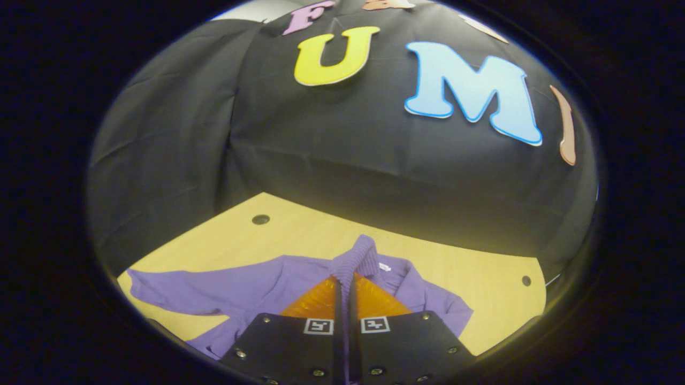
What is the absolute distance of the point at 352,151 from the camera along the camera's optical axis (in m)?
0.436

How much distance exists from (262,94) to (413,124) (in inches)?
22.26

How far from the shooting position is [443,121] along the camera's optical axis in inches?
12.04

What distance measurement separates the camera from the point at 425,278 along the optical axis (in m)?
0.292

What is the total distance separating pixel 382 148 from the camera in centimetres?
39.9

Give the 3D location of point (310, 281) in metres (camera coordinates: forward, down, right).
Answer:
(0.276, 0.175, -0.061)

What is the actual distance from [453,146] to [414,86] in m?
0.191

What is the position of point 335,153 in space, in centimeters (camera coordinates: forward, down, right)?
(46.0, -13.8, -2.3)

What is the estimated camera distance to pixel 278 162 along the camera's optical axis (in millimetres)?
559

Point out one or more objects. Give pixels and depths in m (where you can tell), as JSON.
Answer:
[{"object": "garment", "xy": [257, 291], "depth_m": 0.228}, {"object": "cuff", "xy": [359, 256]}, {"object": "table", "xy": [471, 278], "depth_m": 0.265}]

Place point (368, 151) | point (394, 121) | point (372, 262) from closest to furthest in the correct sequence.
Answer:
point (372, 262) < point (394, 121) < point (368, 151)

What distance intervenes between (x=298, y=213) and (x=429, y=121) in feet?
1.526

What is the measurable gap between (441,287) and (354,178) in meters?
0.372

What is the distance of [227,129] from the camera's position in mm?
628

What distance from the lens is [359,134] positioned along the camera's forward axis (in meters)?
0.415

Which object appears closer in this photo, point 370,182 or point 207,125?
point 370,182

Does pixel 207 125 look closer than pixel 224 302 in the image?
No

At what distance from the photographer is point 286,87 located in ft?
1.475
